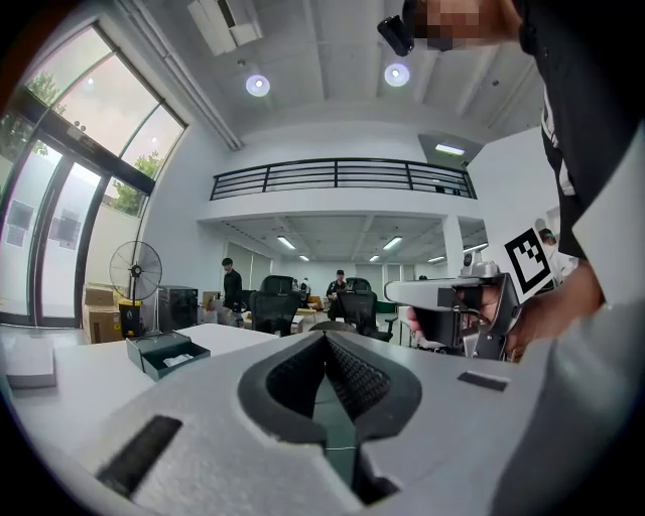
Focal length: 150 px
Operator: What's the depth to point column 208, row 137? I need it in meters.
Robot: 2.835 m
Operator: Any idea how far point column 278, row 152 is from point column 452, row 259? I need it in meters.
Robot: 4.628 m
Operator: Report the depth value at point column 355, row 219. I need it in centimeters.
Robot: 363.1 cm
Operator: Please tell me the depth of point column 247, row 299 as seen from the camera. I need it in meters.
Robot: 4.801 m
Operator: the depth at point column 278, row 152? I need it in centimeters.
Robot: 340.1 cm
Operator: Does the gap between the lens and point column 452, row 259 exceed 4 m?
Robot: no
